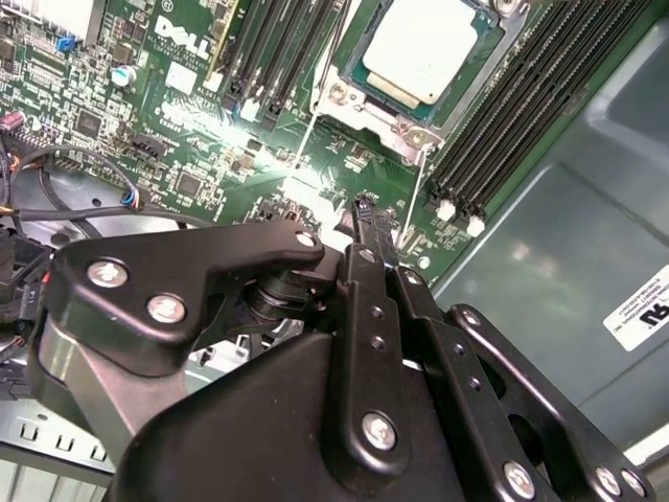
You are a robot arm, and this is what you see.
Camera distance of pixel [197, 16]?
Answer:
around 191 millimetres
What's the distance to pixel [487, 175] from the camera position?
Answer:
around 227 millimetres
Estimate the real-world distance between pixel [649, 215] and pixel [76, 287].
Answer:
around 184 millimetres
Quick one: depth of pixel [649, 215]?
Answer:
around 154 millimetres
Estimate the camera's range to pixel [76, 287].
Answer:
around 65 millimetres
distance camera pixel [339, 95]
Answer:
around 203 millimetres
